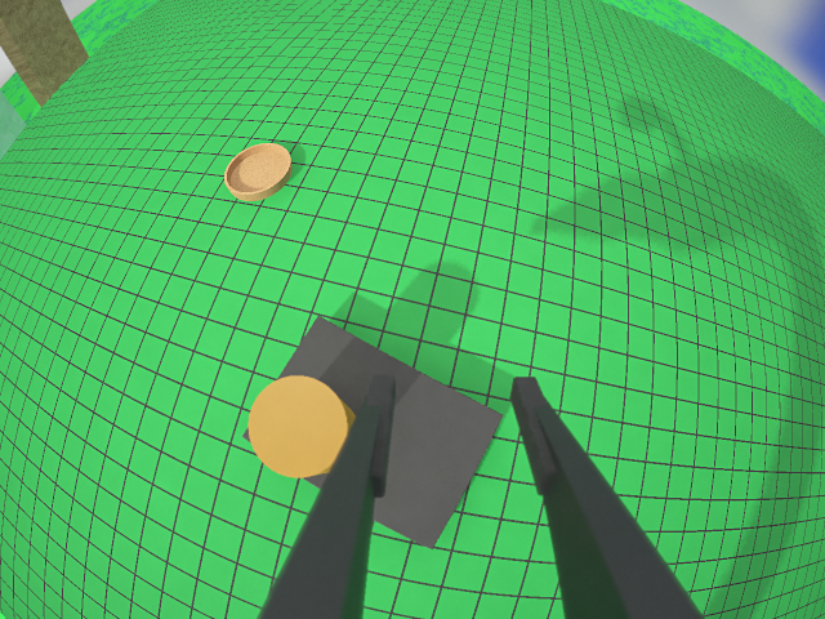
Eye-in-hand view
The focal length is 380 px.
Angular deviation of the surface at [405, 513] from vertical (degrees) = 90
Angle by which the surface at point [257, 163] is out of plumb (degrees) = 90
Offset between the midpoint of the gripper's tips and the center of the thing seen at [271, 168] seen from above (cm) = 20.6
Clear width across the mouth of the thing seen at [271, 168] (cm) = 4.7
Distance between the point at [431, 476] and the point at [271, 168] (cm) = 23.0
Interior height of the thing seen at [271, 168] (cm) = 0.7
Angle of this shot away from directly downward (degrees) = 22
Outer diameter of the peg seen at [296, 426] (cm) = 3.8
